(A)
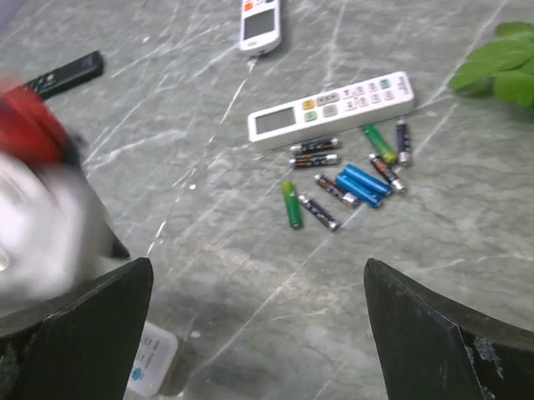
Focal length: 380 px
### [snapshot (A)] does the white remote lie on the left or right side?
right

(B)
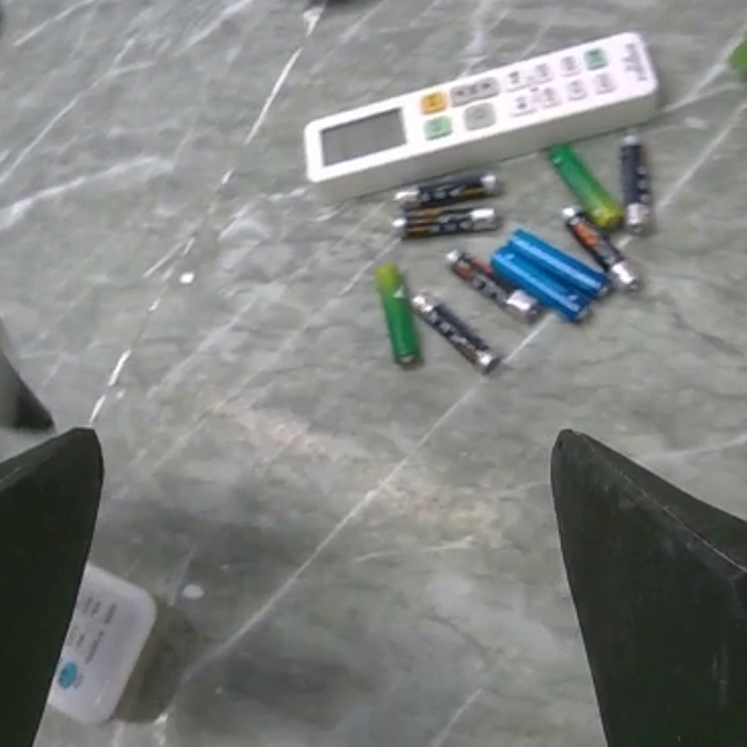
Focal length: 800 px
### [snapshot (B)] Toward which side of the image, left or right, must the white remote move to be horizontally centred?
left

